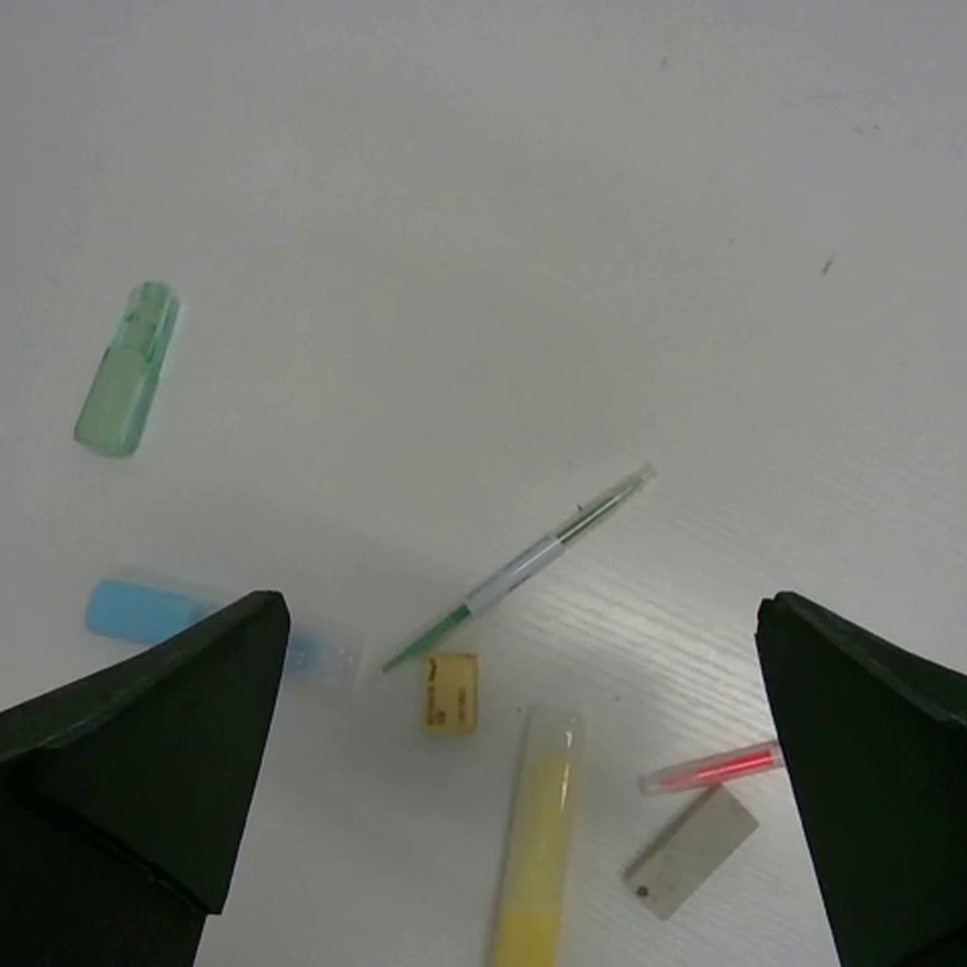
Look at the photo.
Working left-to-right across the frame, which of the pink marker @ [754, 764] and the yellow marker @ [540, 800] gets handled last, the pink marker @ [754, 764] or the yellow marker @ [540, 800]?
the pink marker
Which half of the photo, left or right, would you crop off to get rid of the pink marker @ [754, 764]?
right
